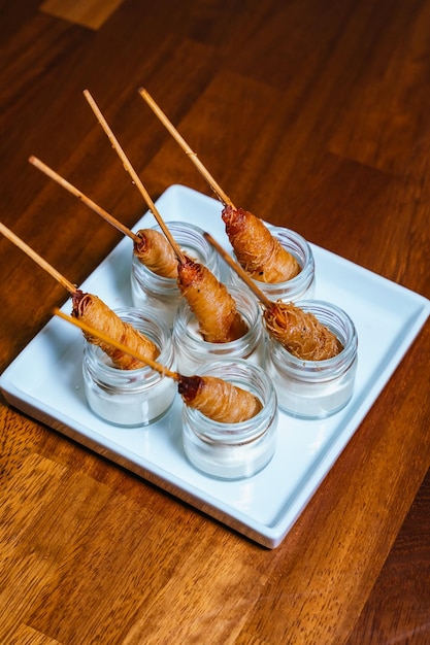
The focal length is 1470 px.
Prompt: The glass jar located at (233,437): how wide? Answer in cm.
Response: 5.3cm

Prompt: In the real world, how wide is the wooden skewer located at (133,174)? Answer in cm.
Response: 0.3cm

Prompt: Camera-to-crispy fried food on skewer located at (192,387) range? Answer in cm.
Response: 74.3cm

